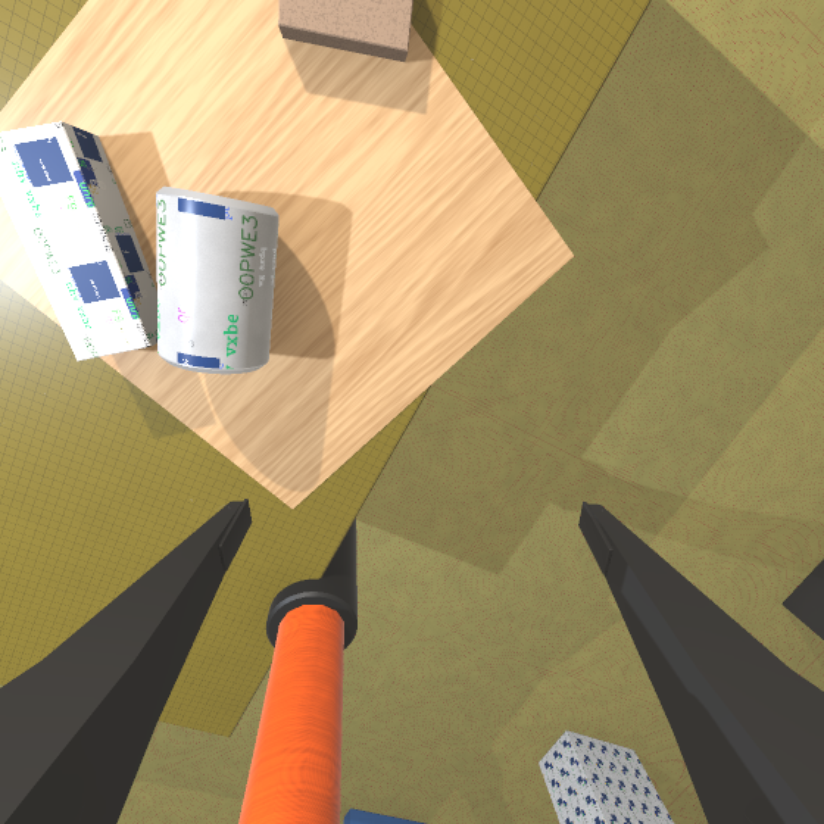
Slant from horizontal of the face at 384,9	0 degrees
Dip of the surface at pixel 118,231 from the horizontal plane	90 degrees
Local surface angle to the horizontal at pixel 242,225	34 degrees
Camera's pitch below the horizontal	68 degrees
